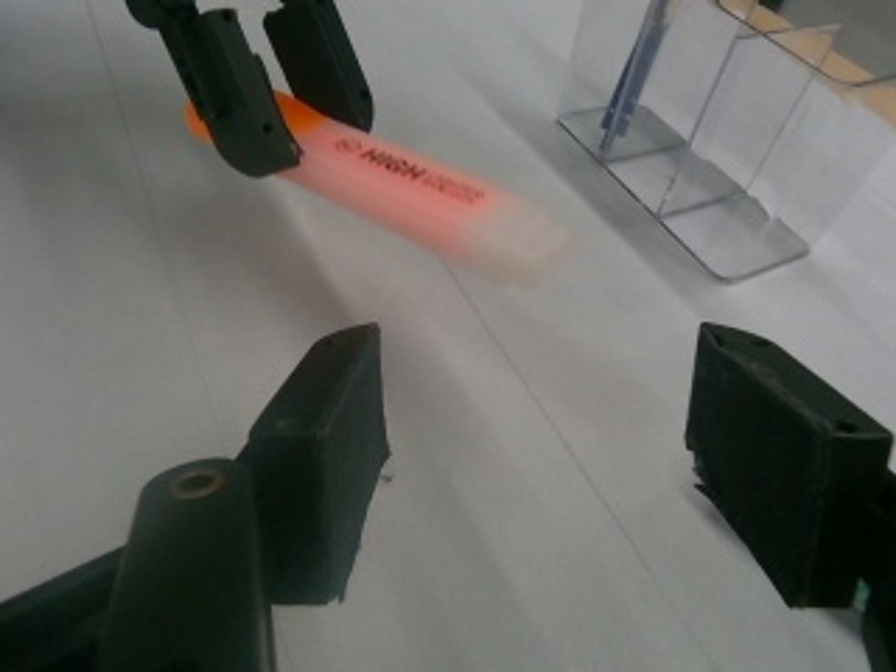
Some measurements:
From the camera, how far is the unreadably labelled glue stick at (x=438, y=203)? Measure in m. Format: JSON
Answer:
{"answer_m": 0.150}
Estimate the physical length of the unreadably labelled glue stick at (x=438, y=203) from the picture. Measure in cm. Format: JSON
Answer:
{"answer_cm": 7.5}
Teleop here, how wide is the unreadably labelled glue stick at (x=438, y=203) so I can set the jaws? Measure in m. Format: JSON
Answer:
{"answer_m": 0.020}
